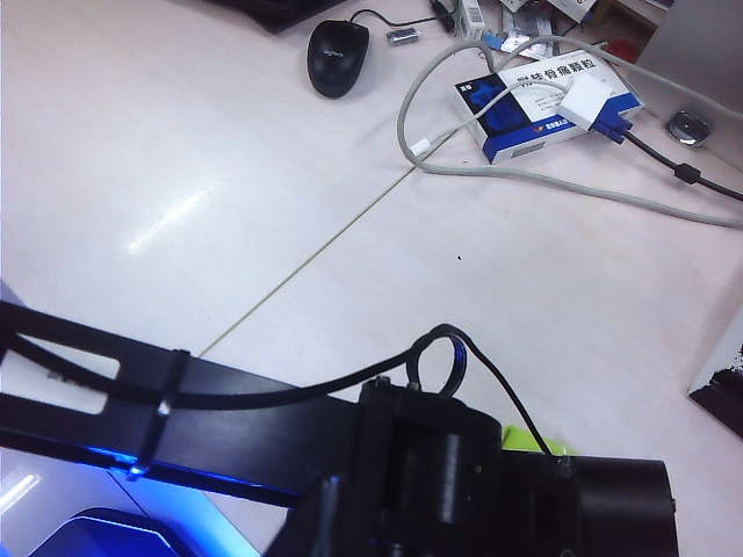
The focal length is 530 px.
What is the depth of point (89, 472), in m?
1.084
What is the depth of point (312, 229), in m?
0.497
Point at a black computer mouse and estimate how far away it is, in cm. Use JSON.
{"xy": [339, 43], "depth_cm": 56.1}
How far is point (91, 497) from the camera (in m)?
1.065
